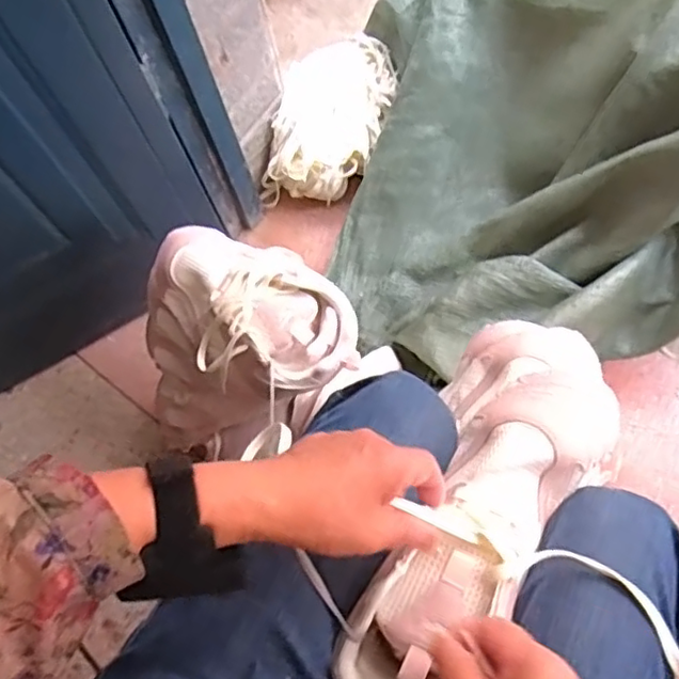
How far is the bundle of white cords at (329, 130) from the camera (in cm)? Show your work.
Endpoints: (357, 34), (307, 199)
Real size ~ 26.9 cm
Size in pixels = sqrt((357 - 307)**2 + (199 - 34)**2) = 172 px
Focal length ~ 670 px
Distance = focal length * real size / size in pixels = 670 * 26.9 / 172 = 104.8 cm
